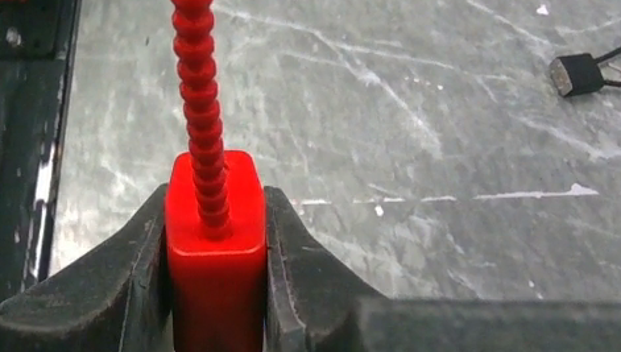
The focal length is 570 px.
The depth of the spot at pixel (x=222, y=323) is 4.2 inches.
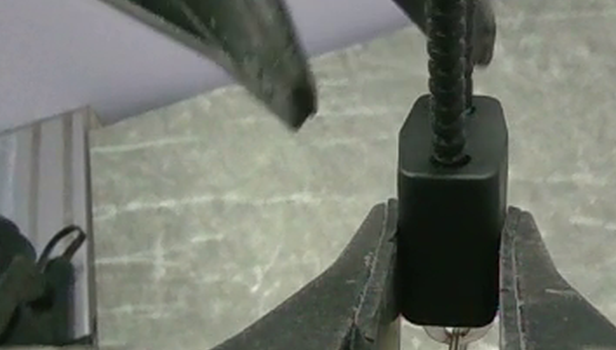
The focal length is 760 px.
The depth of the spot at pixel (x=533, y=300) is 3.6 inches.
